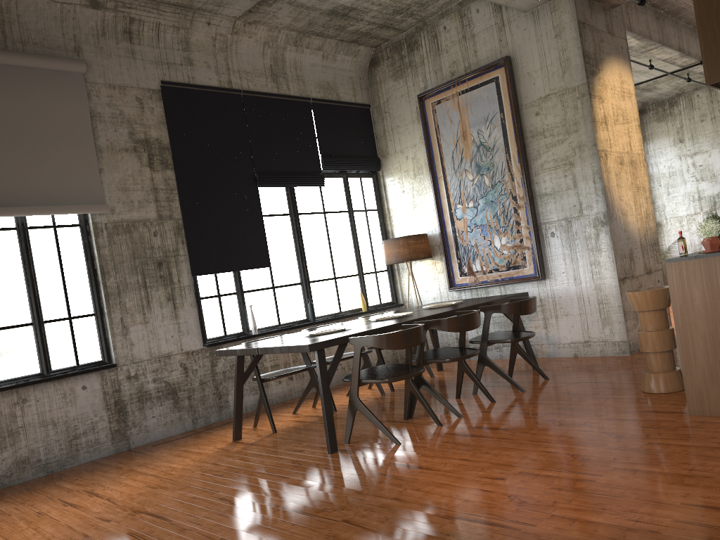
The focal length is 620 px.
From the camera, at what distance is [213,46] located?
27.8 feet

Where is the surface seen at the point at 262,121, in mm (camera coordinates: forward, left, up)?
(8970, 1402, 2430)

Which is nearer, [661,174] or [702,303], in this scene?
[702,303]

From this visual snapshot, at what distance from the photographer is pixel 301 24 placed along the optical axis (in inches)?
352

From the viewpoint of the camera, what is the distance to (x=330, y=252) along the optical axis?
382 inches

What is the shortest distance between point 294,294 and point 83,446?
3.53m

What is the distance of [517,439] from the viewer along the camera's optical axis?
509 centimetres

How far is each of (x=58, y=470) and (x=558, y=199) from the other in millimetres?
6880

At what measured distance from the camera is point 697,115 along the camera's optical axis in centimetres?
1709

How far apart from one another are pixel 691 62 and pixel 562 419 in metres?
9.89

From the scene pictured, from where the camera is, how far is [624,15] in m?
9.68

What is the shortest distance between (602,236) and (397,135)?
151 inches

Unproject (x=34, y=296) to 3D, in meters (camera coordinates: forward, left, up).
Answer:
(6.70, 3.50, -0.07)

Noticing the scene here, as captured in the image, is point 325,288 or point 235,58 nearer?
point 235,58

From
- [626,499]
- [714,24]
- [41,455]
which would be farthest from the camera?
[41,455]

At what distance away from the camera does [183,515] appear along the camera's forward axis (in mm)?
4536

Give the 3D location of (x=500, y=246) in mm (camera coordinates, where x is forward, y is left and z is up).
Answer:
(9033, -2033, 633)

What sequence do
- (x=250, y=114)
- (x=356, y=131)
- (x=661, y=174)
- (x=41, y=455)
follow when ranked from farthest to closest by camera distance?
(x=661, y=174) > (x=356, y=131) > (x=250, y=114) > (x=41, y=455)

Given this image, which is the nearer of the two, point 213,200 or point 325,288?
point 213,200

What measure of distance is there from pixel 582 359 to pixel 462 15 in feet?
17.1

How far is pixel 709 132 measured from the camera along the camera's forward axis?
16946 mm

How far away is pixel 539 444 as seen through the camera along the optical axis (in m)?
4.87

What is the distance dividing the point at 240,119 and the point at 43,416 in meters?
4.61
